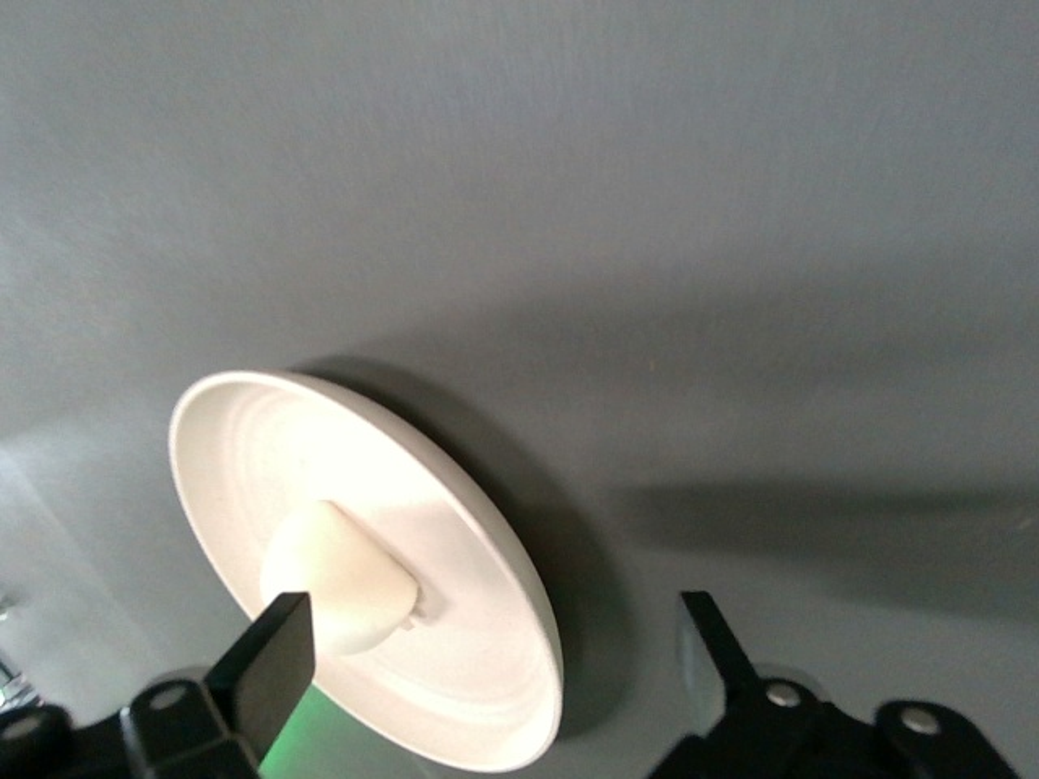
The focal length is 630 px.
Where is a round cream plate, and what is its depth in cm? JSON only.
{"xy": [312, 490], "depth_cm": 26.7}
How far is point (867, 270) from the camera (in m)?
0.129
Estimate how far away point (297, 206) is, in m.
0.201
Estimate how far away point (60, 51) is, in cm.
22.1
